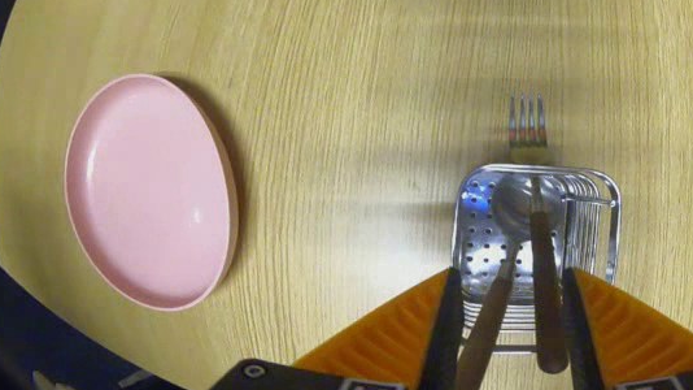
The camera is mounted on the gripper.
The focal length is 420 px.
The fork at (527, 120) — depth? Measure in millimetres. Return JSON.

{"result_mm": 256}

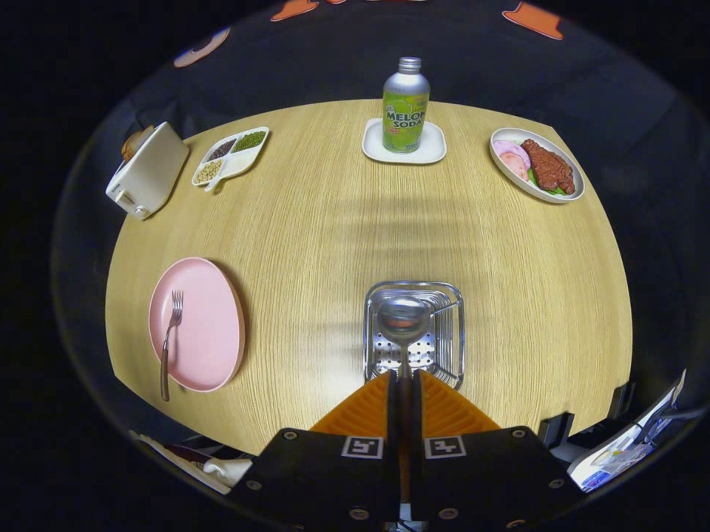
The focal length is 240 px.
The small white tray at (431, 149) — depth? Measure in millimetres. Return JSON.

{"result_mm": 336}

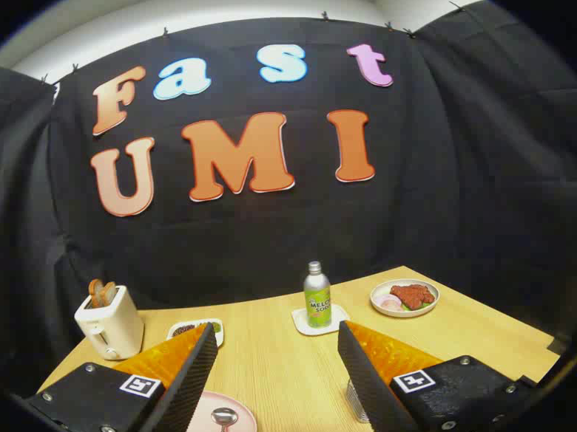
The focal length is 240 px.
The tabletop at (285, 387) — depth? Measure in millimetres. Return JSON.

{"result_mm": 316}

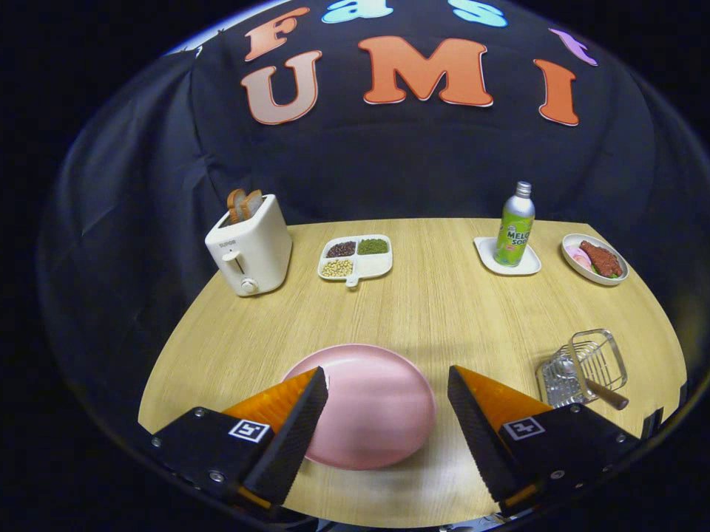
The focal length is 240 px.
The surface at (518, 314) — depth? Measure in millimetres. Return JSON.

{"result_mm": 322}

